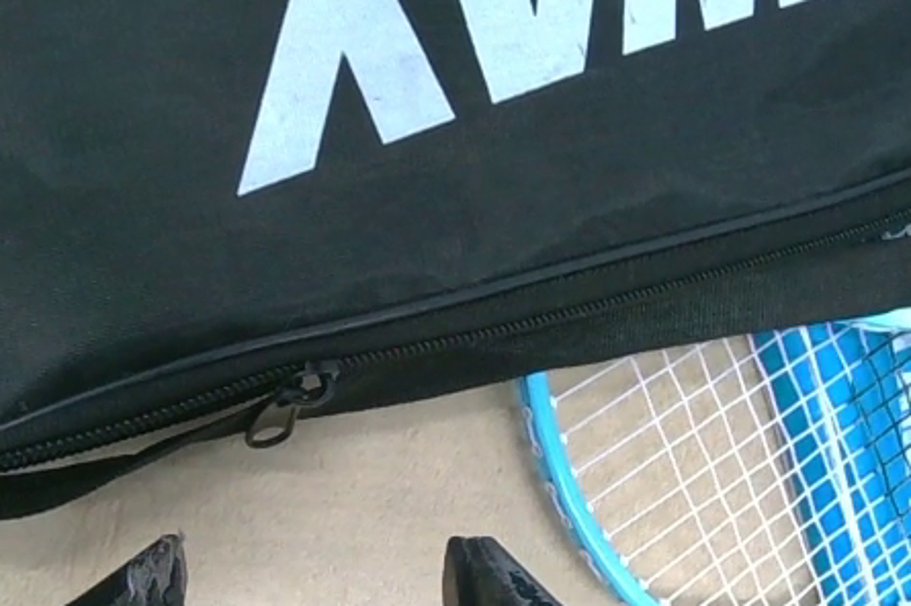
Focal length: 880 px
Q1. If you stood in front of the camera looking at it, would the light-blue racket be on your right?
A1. no

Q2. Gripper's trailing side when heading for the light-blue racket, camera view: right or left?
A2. left

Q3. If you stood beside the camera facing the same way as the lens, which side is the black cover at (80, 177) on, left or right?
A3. left

